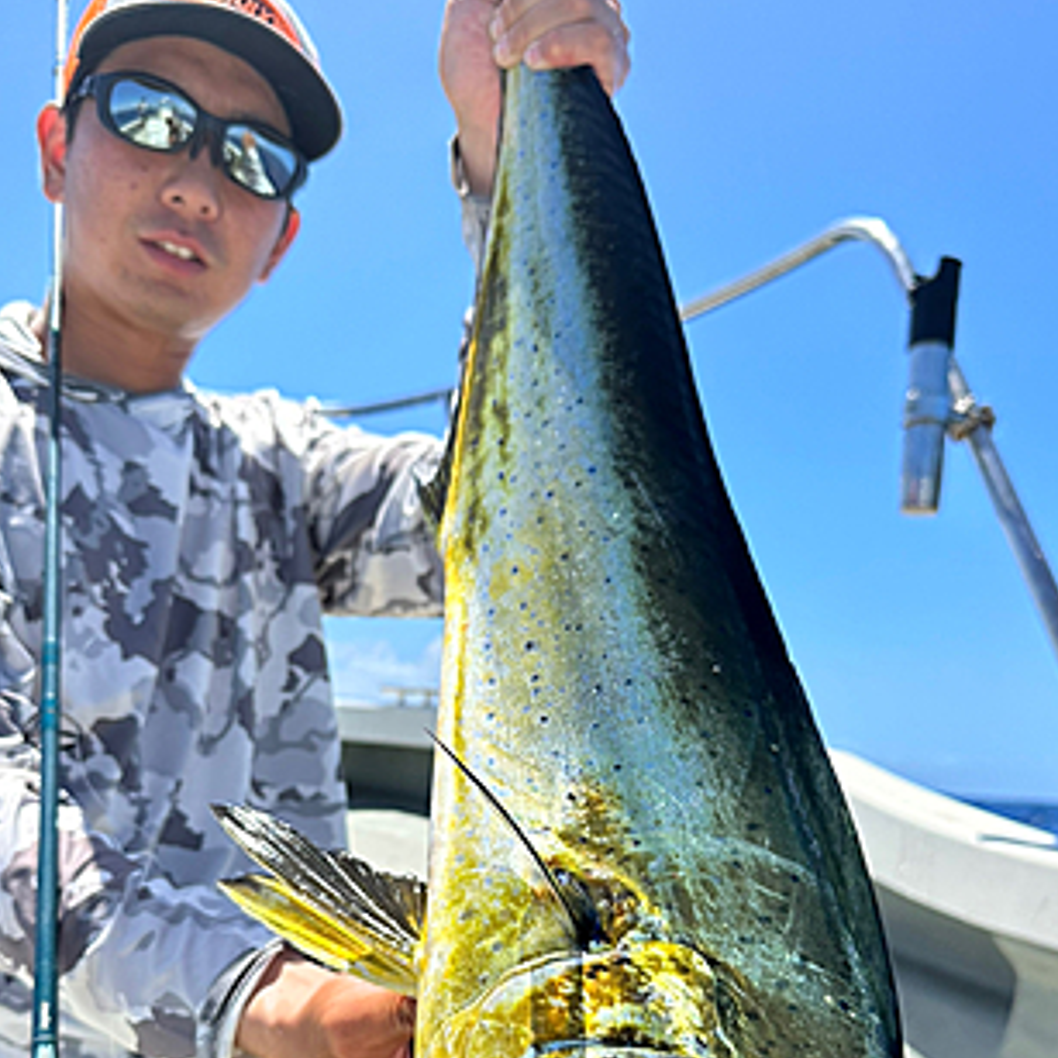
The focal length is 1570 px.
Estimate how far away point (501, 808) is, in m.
0.503
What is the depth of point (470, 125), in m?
0.763
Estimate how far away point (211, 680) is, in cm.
90.7
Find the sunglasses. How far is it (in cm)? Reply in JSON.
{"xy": [191, 132], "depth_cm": 88.0}
